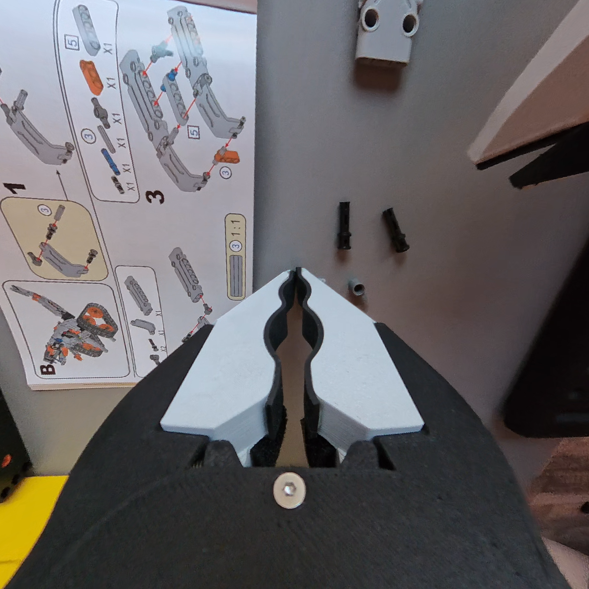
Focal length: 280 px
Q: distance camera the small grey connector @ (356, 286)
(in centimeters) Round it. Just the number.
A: 16
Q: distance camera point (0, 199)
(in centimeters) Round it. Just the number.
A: 12
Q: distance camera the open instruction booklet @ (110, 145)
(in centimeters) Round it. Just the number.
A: 11
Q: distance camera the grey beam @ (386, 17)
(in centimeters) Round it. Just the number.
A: 11
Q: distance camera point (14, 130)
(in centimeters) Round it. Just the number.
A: 10
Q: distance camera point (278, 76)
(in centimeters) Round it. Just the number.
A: 12
